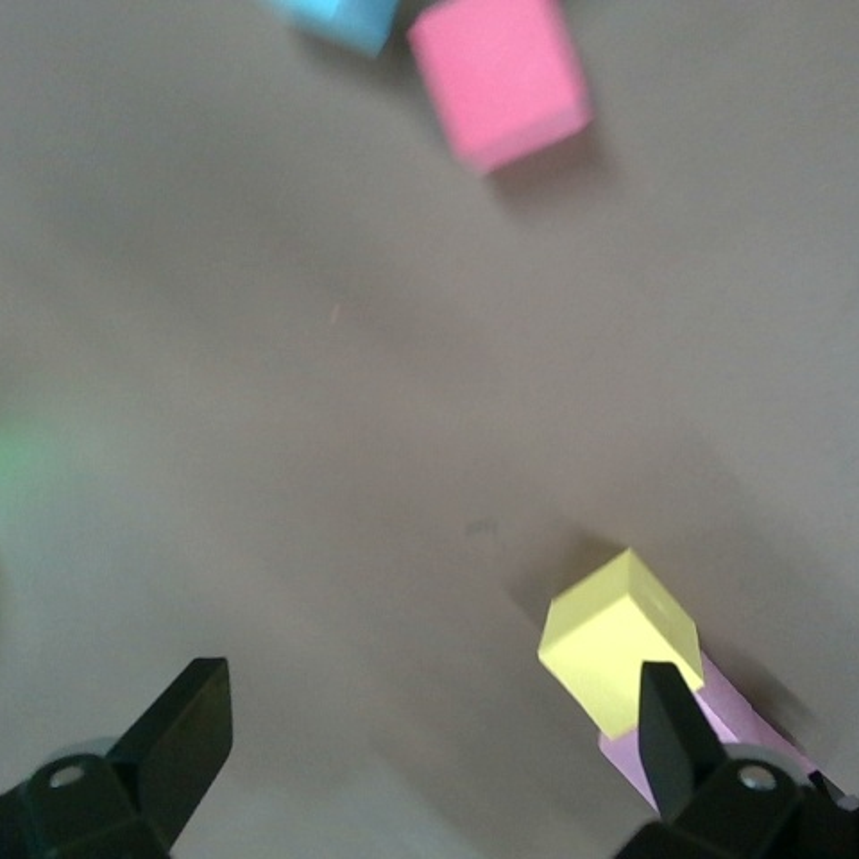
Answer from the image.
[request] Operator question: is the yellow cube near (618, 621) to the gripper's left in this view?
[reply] No
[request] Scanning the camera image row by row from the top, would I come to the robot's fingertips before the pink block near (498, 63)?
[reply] No.
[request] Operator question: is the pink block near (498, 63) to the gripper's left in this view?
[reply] No
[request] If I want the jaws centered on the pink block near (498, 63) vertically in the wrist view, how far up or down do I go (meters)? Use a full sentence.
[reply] The gripper's vertical error to the pink block near (498, 63), expressed in its own frame, is 0.21 metres up.
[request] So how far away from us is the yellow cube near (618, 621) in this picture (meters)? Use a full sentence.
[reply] In camera coordinates, the yellow cube near (618, 621) has a depth of 0.35 metres.
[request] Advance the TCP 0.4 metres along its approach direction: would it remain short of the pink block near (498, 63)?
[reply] No
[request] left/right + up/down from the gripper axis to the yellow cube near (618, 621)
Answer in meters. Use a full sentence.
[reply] The in-plane displacement from the gripper axis to the yellow cube near (618, 621) amounts to 0.08 metres right and 0.05 metres down.
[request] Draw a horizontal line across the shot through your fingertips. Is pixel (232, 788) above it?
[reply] No.
